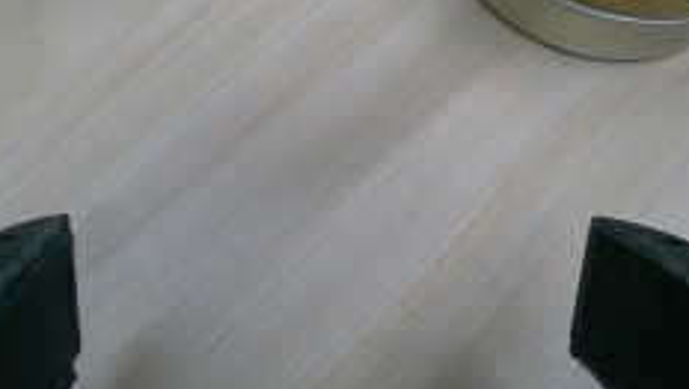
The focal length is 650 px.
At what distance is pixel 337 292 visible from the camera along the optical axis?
12.3 cm

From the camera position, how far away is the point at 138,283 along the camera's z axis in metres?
0.119

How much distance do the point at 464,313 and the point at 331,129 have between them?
0.047m

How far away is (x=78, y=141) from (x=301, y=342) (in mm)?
63

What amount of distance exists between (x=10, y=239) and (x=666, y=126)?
135mm

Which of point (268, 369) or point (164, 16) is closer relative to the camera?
point (268, 369)

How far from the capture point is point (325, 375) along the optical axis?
11.6 cm

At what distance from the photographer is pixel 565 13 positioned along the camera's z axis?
5.66 inches

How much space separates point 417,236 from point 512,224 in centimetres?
2.0

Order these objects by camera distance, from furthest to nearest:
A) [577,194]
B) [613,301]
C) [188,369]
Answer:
1. [577,194]
2. [188,369]
3. [613,301]

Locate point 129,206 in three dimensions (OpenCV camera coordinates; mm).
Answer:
(-44, 2, 126)

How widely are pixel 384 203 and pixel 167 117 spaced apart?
5.0 cm

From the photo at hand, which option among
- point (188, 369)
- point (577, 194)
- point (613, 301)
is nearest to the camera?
point (613, 301)

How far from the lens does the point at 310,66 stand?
0.480 ft

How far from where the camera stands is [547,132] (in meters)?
0.145

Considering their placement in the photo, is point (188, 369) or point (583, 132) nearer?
point (188, 369)

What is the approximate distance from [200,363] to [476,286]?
5.4 cm

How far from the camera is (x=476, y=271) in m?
0.129

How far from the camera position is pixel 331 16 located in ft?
0.504

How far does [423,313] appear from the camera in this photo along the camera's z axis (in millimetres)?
124

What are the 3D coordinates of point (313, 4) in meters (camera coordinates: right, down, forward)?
(-0.008, -0.045, 0.155)

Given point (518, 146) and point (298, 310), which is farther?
point (518, 146)

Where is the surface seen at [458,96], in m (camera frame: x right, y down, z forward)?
(0.025, -0.022, 0.147)
